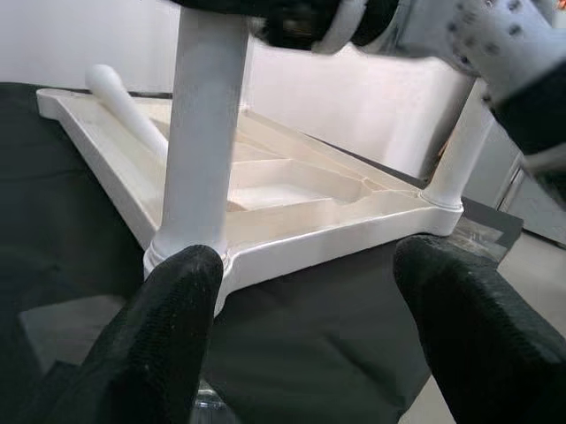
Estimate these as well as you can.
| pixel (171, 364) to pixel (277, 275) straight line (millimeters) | 238 |
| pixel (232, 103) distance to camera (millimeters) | 215 |
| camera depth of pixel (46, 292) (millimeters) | 232 |
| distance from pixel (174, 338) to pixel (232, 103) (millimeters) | 173 |
